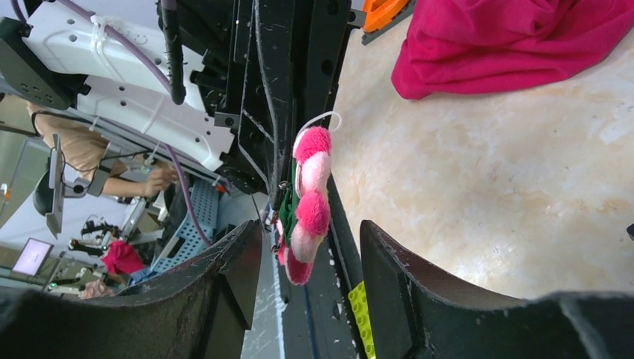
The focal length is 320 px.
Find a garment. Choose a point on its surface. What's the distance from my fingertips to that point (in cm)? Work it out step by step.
Where the fingertips would meet: at (308, 226), depth ≈ 14.9 cm
Garment: at (485, 46), depth ≈ 32.1 cm
Forward = object depth − fingertip depth = 32.1 − 14.9 = 17.2 cm
Right of the fingertips ≈ 17.3 cm
Down from the fingertips ≈ -15.6 cm
Distance = √(forward² + right² + down²) = √(17.2² + 17.3² + (-15.6)²) = 29.0 cm
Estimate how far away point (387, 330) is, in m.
0.092
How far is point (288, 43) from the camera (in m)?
0.174
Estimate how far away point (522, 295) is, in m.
0.231
